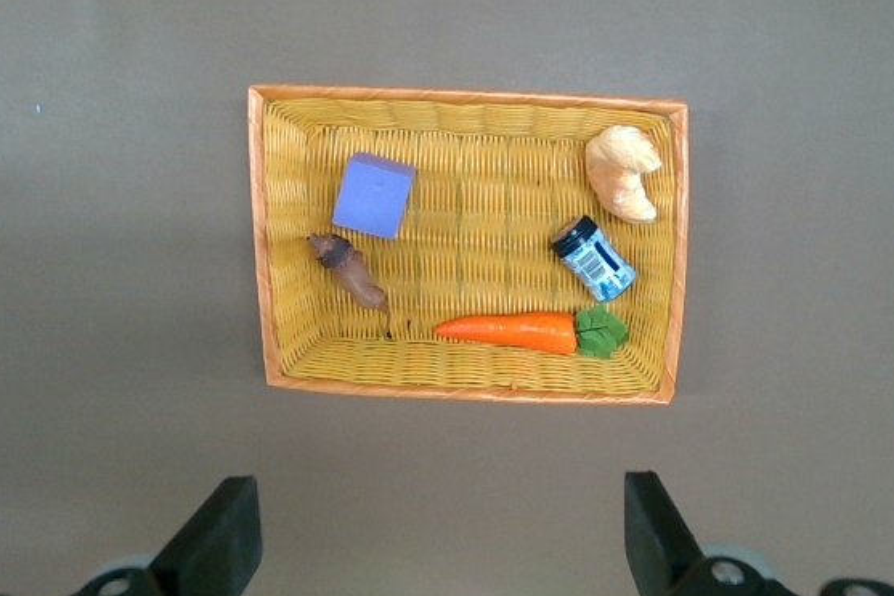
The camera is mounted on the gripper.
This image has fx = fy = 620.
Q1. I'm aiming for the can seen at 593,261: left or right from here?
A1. I'd say right.

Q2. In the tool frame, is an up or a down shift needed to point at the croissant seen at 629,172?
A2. The gripper should go up.

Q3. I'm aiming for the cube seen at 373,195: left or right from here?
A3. I'd say left.

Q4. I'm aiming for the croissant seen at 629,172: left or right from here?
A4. I'd say right.

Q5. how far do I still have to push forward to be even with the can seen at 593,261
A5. Looks like 43.1 cm.

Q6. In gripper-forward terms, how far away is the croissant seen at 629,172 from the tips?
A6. It's 40.3 cm.

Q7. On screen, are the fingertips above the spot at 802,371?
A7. No.

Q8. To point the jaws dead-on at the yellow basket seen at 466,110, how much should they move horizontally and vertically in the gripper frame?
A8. Move 0.2 cm left and 14.4 cm up.

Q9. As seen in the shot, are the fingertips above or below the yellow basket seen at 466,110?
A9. In the shot, the fingertips are below the yellow basket seen at 466,110.

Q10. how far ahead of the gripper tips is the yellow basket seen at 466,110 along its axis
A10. Approximately 40.9 cm.

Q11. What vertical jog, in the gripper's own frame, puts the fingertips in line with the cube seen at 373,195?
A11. Go 6.8 cm up.

